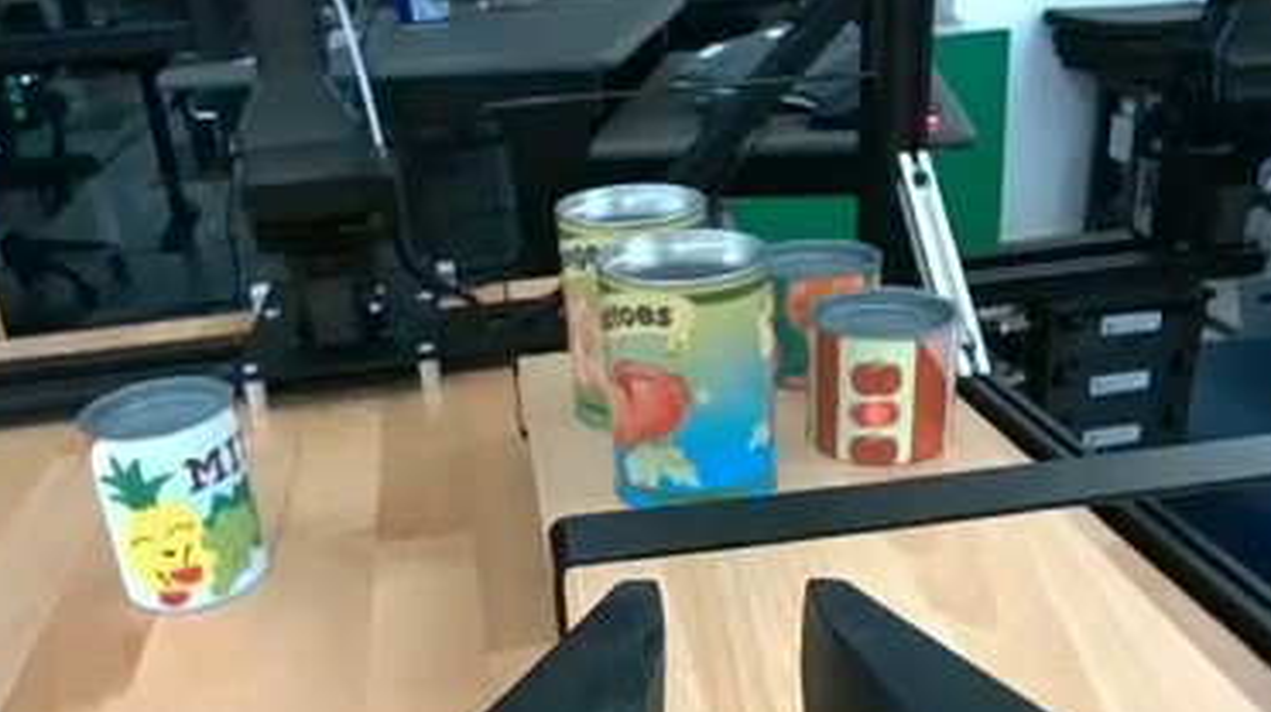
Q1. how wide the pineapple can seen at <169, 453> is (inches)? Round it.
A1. about 2 in

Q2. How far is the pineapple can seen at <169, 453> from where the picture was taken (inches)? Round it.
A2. about 18 in

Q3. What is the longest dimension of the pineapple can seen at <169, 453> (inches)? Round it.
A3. about 4 in

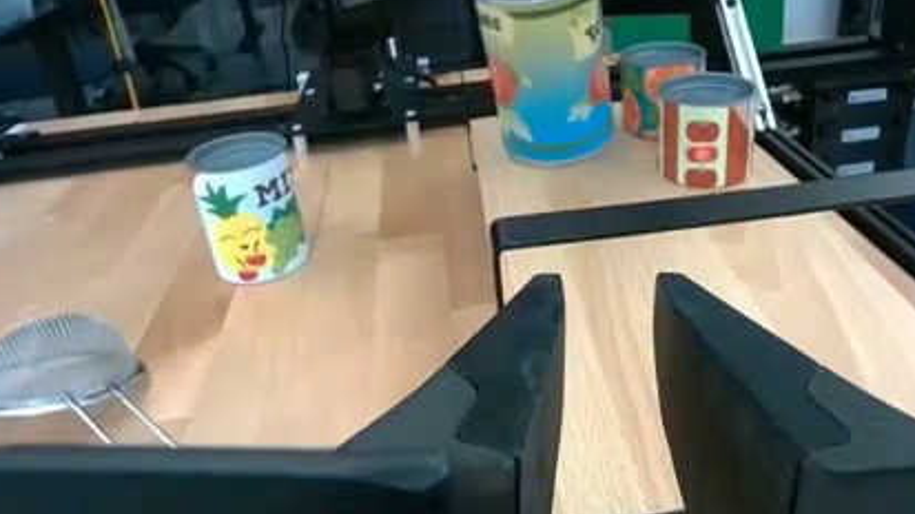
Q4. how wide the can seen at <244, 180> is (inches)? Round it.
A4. about 2 in

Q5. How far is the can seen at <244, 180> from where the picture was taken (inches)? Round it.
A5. about 18 in

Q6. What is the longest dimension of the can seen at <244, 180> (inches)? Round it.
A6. about 4 in

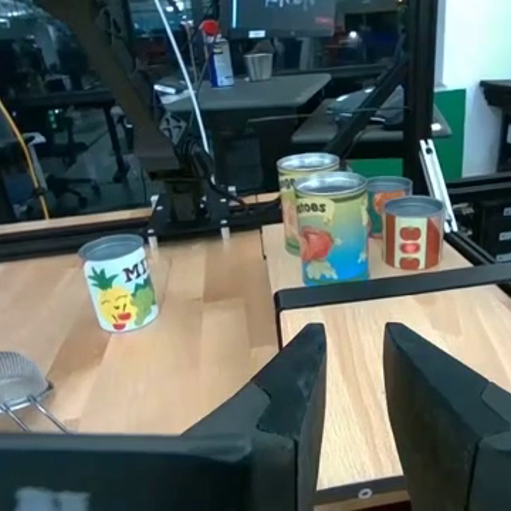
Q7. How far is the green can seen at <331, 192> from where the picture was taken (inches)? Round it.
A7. about 16 in

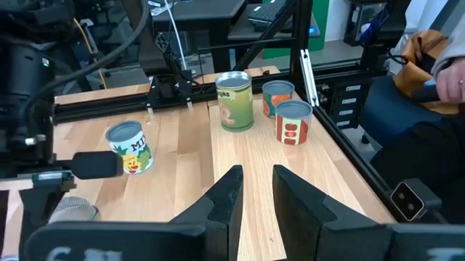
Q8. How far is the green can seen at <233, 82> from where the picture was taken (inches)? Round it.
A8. about 17 in

